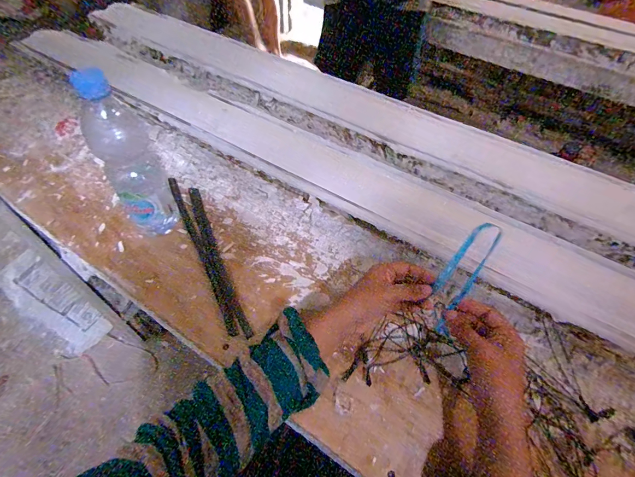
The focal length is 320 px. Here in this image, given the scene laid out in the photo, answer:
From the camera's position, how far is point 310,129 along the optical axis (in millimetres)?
708

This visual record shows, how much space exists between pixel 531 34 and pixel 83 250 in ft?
4.891

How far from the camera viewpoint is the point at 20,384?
114.1 centimetres

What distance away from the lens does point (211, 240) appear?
1.686 ft

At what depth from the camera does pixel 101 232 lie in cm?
50.8

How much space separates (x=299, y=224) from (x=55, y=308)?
131.4 cm

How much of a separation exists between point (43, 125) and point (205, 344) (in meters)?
0.581

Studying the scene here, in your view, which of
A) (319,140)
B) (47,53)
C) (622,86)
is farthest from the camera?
(622,86)

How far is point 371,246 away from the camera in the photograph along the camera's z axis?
52.1cm

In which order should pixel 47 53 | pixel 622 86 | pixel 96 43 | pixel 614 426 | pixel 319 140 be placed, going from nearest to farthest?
1. pixel 614 426
2. pixel 319 140
3. pixel 47 53
4. pixel 96 43
5. pixel 622 86

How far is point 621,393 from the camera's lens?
16.19 inches

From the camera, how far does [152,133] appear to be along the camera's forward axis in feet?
2.089

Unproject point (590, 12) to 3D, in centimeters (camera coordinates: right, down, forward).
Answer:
(112.4, -92.8, 133.3)

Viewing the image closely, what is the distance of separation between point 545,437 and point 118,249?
0.616 metres

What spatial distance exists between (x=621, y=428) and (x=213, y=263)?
0.560 meters

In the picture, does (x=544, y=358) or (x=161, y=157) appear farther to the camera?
(x=161, y=157)

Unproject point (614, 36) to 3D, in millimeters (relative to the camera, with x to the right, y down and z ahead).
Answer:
(1122, -761, 1223)

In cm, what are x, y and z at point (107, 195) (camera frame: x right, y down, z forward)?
(-35.6, -7.4, 55.0)

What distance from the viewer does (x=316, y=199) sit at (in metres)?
0.545

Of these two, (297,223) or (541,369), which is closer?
(541,369)

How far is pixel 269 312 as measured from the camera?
17.57 inches

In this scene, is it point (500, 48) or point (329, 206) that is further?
point (500, 48)

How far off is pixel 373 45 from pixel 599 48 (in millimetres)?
762
